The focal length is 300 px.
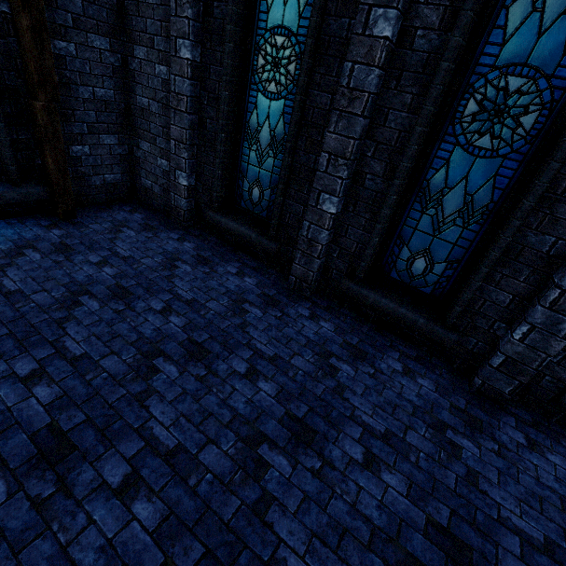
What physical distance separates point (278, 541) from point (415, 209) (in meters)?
3.89

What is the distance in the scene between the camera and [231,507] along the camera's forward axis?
2.33 meters

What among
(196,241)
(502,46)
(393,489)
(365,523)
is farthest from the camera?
(196,241)

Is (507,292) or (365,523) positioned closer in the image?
(365,523)

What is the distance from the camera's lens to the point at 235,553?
211 centimetres

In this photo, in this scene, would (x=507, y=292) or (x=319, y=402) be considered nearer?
(x=319, y=402)

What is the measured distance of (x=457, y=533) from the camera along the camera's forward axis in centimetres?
250

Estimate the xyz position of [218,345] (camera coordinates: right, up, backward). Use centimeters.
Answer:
(-80, -78, -370)

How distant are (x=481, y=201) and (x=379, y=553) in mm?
3714

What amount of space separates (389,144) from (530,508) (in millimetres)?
4099

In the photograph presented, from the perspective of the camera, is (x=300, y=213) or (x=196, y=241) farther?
(x=196, y=241)

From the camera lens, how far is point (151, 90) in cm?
534

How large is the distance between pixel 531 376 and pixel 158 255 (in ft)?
18.1

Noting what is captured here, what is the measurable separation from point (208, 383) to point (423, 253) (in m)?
3.29

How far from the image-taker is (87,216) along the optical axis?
5.70 meters

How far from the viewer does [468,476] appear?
9.68 feet

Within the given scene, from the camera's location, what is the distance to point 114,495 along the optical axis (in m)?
2.25

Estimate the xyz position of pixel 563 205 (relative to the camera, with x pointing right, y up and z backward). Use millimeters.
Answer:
(2846, 784, -3022)

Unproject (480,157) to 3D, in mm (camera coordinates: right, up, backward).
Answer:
(2278, 1451, -3444)

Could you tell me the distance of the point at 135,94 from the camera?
18.4ft

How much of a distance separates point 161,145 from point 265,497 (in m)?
5.86

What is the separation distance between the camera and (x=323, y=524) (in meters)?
2.36

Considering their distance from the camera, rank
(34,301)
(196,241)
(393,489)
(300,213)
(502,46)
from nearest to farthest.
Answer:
(393,489)
(502,46)
(34,301)
(300,213)
(196,241)
